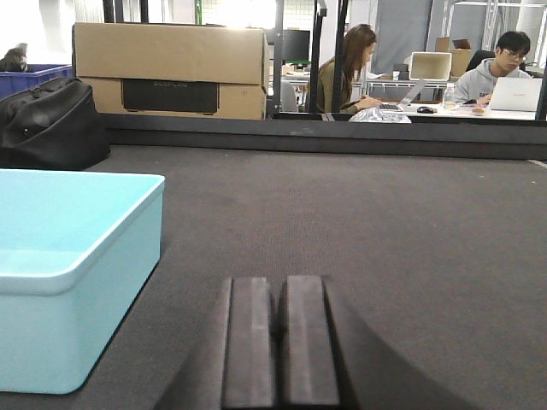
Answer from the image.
the spot at pixel (116, 295) depth value (mm): 366
the blue bin @ (73, 269) depth value (mm): 274
the spot at pixel (288, 343) depth value (mm): 85
the spot at pixel (467, 382) depth value (mm): 331
the spot at pixel (26, 350) depth value (mm): 287
